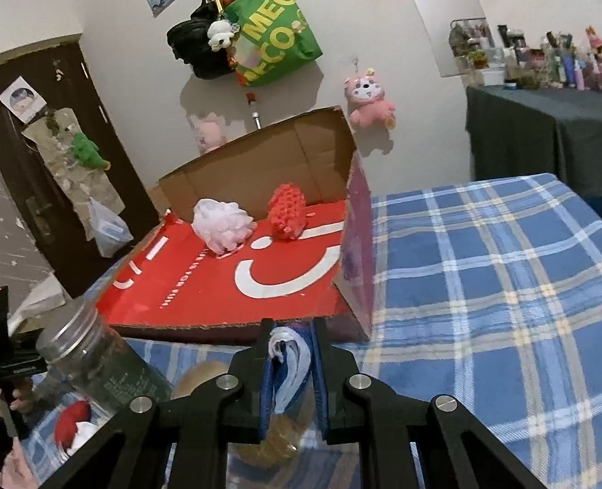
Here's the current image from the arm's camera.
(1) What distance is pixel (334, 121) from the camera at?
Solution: 35.2 cm.
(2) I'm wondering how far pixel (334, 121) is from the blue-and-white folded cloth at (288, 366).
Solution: 33.4 cm.
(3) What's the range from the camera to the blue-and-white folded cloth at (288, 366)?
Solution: 9.7 cm.
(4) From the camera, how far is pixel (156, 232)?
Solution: 44.9 cm.
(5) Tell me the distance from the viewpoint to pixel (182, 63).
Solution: 110.1 cm.
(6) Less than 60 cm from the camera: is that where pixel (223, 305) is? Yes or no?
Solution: Yes.
